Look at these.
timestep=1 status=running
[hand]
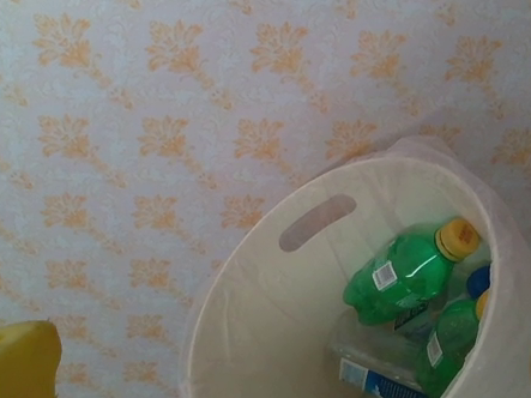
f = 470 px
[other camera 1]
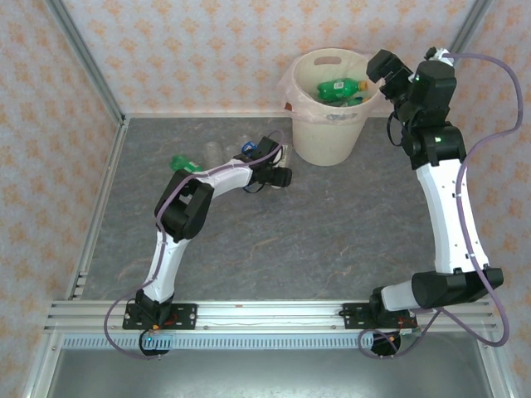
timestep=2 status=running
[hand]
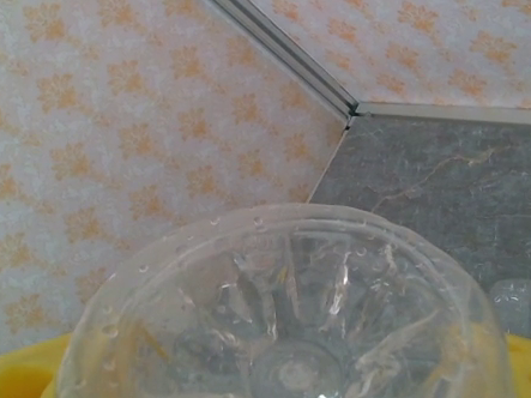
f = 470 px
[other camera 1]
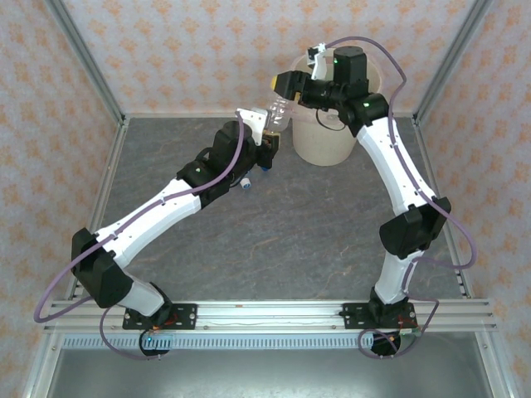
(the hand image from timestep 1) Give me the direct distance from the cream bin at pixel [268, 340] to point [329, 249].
Somewhere around 110 mm.

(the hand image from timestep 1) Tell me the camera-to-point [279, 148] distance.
481 mm from the camera.

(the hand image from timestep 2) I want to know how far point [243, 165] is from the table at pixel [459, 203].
approx 369 mm

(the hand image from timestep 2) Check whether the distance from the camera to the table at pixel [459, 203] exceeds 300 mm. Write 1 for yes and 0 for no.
1

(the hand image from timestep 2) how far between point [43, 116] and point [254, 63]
It comes to 329 mm.

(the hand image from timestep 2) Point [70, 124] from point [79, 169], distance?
About 65 mm, straight-line.

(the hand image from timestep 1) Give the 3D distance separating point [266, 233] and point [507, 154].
roughly 279 mm

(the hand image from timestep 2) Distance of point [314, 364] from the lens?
87 mm from the camera.

